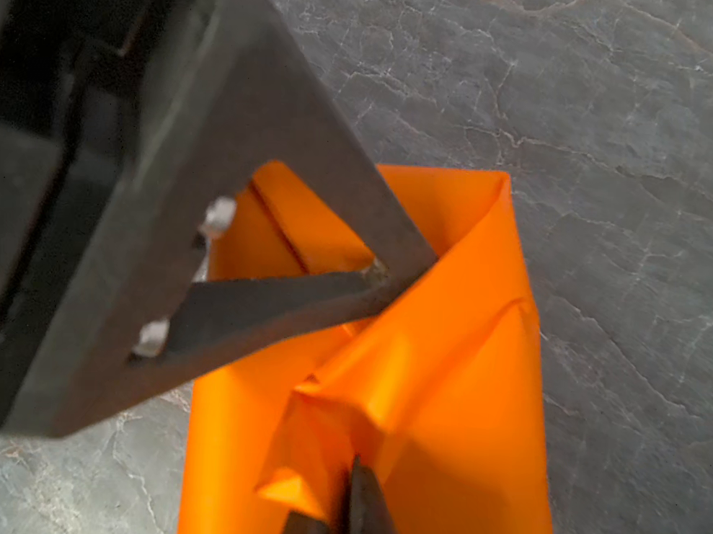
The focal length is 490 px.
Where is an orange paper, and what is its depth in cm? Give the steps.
Position in the image: (416, 390)
Opposite edges: (191, 417), (542, 417)
Apparent span = 542 - 191 = 351 px
Physical span ~ 7.3 cm
Depth = focal length * physical span / apparent span = 490 * 7.3 / 351 = 10.2 cm
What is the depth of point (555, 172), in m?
0.270
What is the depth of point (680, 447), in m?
0.216
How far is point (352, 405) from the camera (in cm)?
9.8
